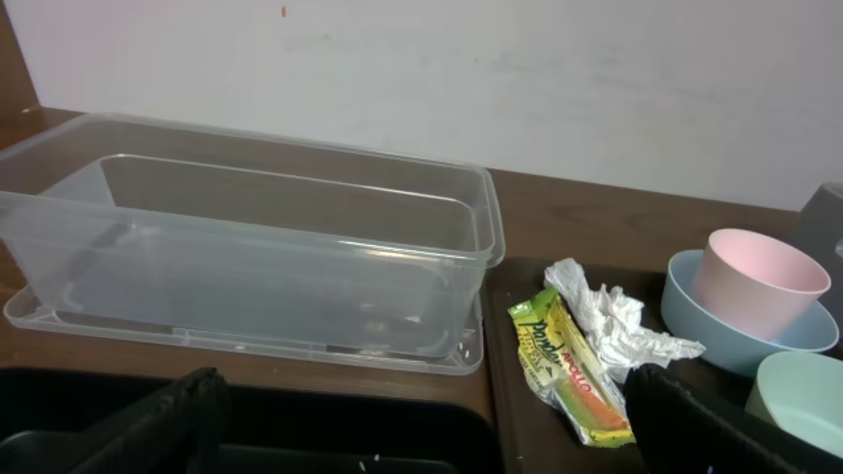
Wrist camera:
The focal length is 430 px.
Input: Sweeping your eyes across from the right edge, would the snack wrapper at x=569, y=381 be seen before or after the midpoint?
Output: Before
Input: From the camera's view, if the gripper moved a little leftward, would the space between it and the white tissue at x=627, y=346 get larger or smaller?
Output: Larger
